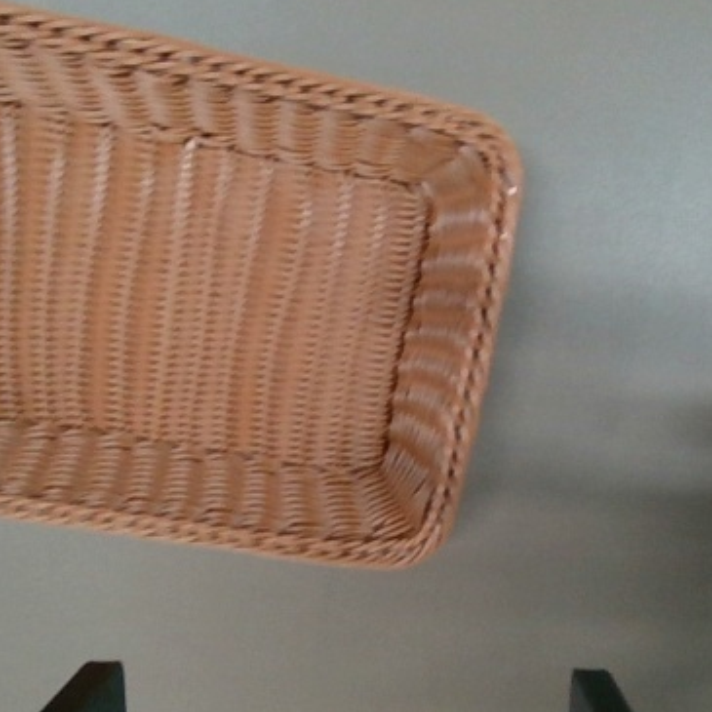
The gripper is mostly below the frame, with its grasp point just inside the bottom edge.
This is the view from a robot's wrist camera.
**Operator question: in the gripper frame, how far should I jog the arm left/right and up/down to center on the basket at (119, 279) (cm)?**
left 14.4, up 12.0

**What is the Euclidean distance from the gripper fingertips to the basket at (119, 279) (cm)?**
32.7

